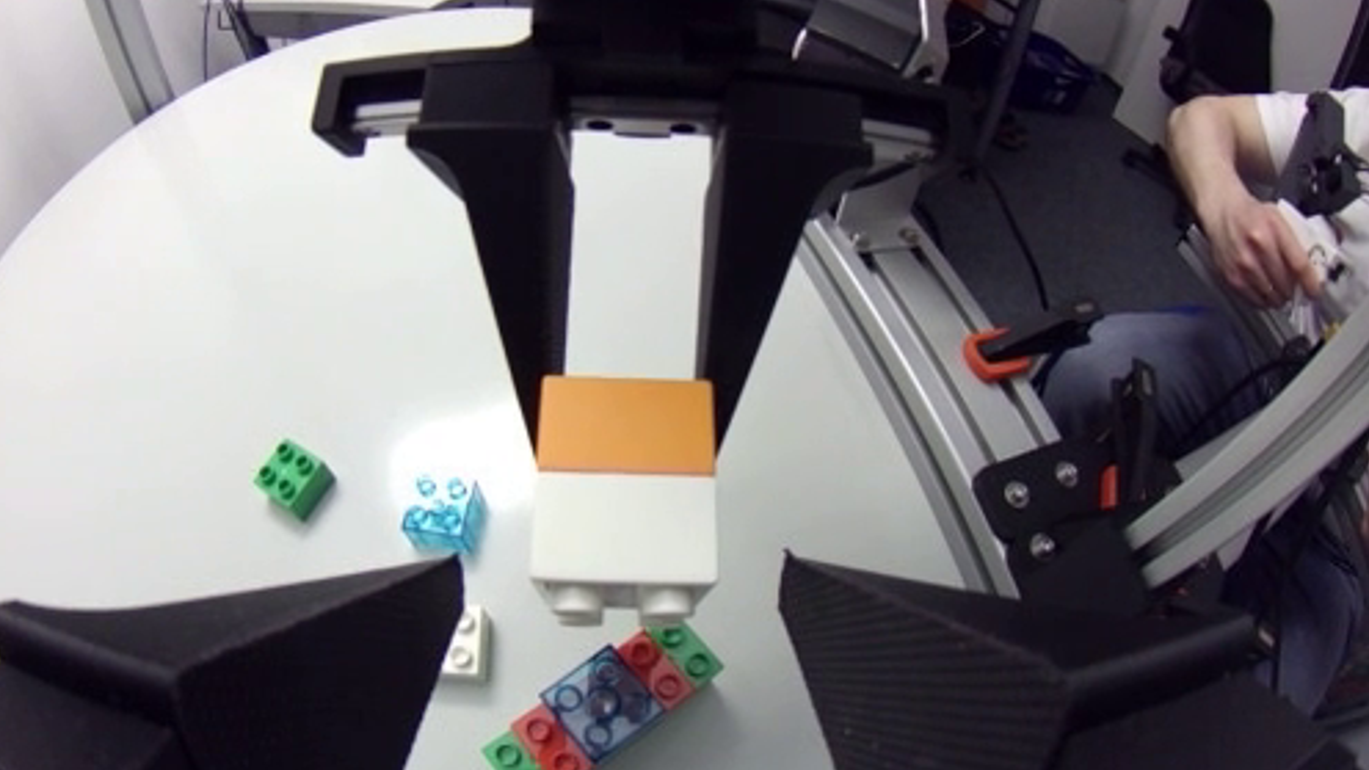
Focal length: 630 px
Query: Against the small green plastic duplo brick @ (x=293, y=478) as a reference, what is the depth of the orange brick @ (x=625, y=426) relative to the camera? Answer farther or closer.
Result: closer
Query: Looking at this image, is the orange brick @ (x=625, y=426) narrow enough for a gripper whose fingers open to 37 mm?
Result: yes
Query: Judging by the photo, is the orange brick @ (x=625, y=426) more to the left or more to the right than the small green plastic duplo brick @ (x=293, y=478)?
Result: right
